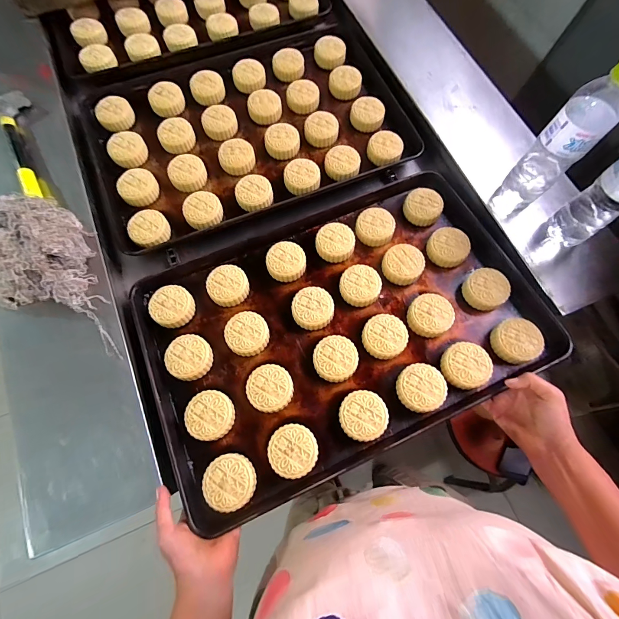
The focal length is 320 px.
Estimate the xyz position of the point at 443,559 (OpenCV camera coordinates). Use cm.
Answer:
(10.2, 19.1, 24.7)

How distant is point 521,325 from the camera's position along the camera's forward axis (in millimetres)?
492

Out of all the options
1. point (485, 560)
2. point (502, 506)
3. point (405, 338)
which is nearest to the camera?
point (485, 560)

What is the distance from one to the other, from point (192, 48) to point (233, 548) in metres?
0.95

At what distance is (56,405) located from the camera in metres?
0.48

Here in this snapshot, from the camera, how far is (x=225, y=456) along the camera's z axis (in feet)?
1.44

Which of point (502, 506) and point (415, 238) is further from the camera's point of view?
point (502, 506)

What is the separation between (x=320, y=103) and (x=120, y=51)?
477 millimetres

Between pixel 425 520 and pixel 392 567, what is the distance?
0.182ft

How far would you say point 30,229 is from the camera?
489mm

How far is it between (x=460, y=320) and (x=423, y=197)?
0.23 m

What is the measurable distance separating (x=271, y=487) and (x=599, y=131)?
0.64 m

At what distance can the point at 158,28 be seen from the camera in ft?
2.38

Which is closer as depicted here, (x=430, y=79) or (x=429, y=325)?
(x=429, y=325)

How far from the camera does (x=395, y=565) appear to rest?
0.25 metres

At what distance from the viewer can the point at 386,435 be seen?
1.532 ft

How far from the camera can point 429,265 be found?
572 mm

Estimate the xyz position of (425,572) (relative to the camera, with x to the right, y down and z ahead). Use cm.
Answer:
(8.7, 19.7, 24.3)

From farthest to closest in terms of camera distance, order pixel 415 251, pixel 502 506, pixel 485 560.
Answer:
pixel 502 506
pixel 415 251
pixel 485 560

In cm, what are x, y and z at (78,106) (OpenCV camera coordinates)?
(-47.0, -41.2, 65.8)

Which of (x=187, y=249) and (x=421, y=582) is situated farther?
(x=187, y=249)

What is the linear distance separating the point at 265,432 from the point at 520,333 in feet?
1.34

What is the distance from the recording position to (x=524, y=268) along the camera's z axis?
21.14 inches
